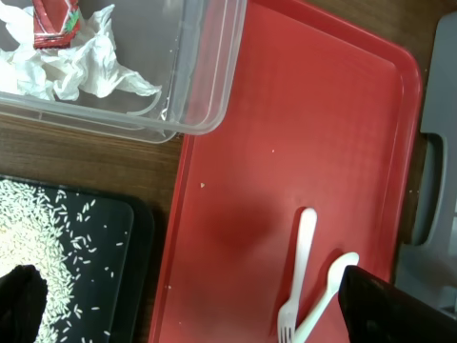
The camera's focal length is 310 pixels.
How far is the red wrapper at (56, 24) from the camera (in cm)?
20.0
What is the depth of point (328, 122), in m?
0.356
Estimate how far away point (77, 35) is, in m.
0.212
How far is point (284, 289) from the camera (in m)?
0.346
